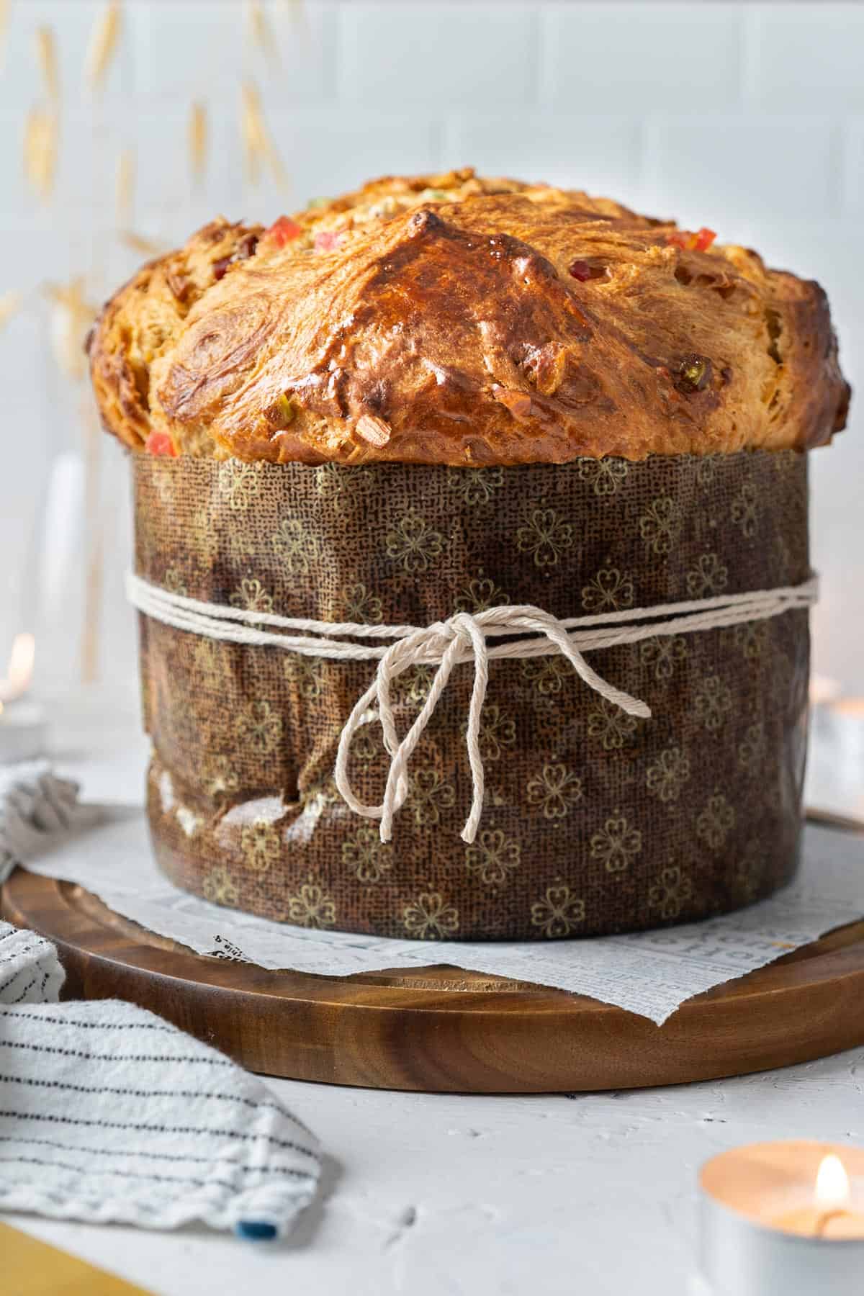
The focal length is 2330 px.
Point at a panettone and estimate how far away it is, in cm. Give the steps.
Location: (457, 512)
Endpoints: (395, 181), (551, 937)
Size in pixels = sqrt((551 - 395)^2 + (937 - 181)^2) = 772 px
Physical size ≈ 18.5 cm
Distance from the camera = focal length * physical size / size in pixels = 2330 * 18.5 / 772 = 55.8 cm
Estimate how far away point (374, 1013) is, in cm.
51.1
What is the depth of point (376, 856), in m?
0.560
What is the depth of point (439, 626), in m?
0.533
